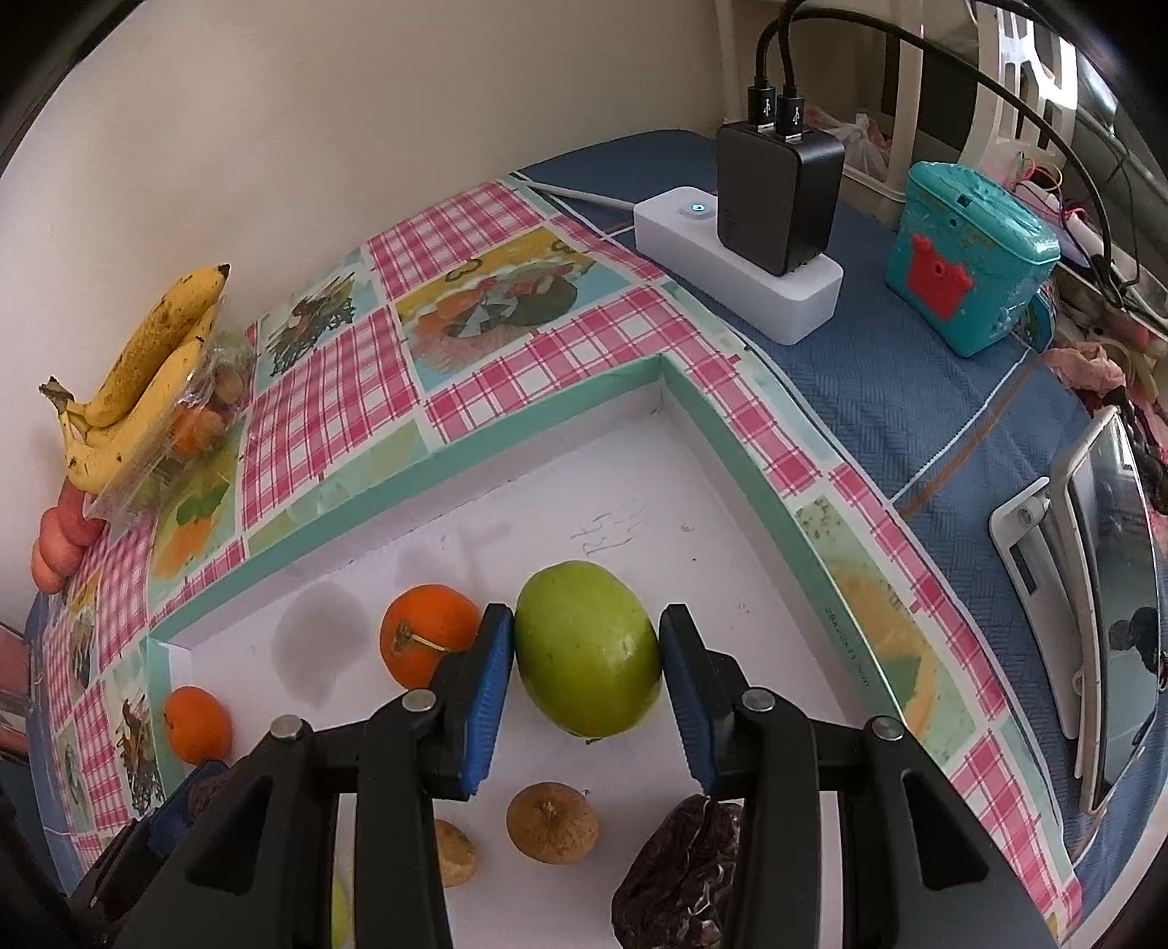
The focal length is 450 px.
In the comparison between the white power strip and the brown round fruit at (553,822), the closer to the camera is the brown round fruit.
In the comparison between the black charger and the green fruit at (588,647), the closer to the camera is the green fruit.
The stem appears at a camera distance of 120 millimetres.
For the green fruit at (588,647), the width is 37 millimetres.
